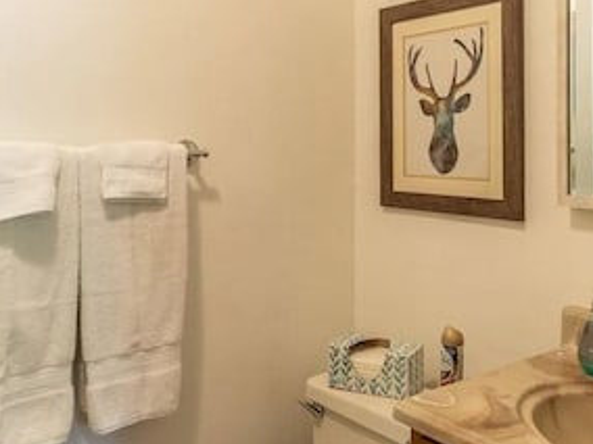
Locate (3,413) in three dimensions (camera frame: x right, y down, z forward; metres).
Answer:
(-0.55, 0.36, 1.29)

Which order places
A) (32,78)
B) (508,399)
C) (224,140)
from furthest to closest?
(224,140) → (32,78) → (508,399)

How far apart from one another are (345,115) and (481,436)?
3.57ft

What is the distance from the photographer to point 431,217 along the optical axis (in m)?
1.68

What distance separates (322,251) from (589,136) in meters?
0.79

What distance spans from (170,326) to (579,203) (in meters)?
0.91

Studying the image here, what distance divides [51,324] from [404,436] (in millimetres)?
755

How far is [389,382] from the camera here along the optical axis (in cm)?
154

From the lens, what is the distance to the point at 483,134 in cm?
151

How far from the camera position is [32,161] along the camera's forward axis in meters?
1.28

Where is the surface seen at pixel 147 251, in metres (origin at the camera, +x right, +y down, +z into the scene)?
(-0.32, 0.06, 1.45)

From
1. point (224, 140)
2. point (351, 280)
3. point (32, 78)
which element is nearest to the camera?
point (32, 78)

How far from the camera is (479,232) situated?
61.6 inches

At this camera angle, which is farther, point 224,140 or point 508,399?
point 224,140

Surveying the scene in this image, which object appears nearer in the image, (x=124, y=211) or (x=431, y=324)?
(x=124, y=211)

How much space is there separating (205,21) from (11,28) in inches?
17.6

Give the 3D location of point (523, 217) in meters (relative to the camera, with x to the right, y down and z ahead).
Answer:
(0.51, -0.01, 1.45)

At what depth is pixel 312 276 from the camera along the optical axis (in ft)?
5.98

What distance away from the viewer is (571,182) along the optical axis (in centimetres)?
133

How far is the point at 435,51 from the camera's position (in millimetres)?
1600

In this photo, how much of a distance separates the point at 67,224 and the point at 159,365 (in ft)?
1.22

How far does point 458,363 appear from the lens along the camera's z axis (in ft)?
4.90
